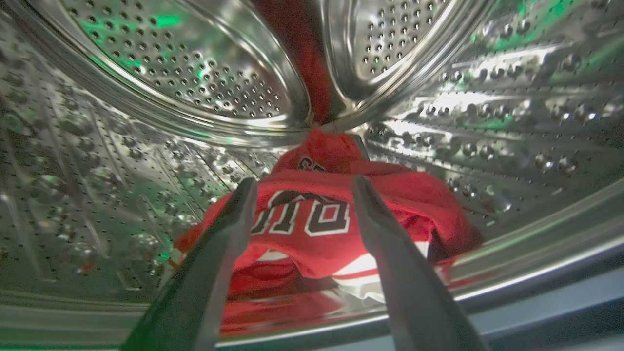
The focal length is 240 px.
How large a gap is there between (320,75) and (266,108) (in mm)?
93

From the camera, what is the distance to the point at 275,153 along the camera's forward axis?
366 millimetres

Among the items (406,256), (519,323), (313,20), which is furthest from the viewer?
(313,20)

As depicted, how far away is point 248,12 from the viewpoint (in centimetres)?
26.5

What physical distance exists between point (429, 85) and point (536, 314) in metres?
0.289

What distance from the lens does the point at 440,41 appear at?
302 millimetres

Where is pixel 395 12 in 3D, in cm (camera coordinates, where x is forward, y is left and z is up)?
(27.9, -10.1, 18.6)

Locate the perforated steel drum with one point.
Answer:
(146, 170)

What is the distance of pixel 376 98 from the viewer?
1.184 feet

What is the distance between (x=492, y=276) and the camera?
13.4 cm

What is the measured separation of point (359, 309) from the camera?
0.143 metres

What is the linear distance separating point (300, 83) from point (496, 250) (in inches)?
11.47

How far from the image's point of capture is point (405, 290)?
63 mm

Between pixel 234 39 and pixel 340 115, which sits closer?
pixel 234 39

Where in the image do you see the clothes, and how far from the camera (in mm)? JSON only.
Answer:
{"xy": [312, 234], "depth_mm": 138}

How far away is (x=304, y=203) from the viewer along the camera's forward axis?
6.06 inches

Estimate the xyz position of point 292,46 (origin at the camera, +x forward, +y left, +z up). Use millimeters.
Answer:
(299, 23, 154)

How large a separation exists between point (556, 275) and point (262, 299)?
0.163m
